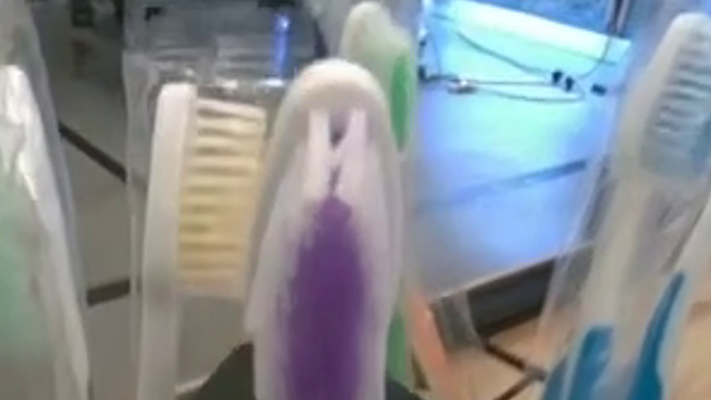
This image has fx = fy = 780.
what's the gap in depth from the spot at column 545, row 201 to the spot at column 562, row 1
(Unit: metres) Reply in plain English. The difference in camera distance, the spot at column 562, row 1 minus the spot at column 545, row 201, is 2.3 metres.
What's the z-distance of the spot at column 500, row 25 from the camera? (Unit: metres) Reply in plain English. The spot at column 500, row 25 sits 5.3 metres from the camera.
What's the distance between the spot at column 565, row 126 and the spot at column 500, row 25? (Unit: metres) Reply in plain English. Taking depth into account, the spot at column 565, row 126 and the spot at column 500, row 25 are 1.8 metres apart.
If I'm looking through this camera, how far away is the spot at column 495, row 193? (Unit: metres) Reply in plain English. The camera's distance to the spot at column 495, row 193 comes out to 2.9 metres.
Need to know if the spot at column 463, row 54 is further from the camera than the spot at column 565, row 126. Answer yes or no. Yes.
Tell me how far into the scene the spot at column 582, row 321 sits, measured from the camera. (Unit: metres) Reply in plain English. The photo places the spot at column 582, row 321 at a depth of 0.2 metres.
